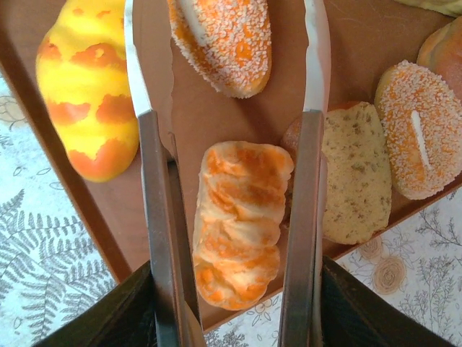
Give the round brown bun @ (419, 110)'s coordinates in the camera frame, in metres, with axes x right, y down, z forward.

(0.136, -0.048, 0.202)

What is the 3D position of the croissant relative to the camera, given as x, y, z in metres with axes x right, y down, z forward?

(0.008, 0.000, 0.173)

In metres, what is the displacement from the camera's optical center to the striped glazed roll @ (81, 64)? Use the axes x right, y down, z forward.

(-0.079, -0.058, 0.146)

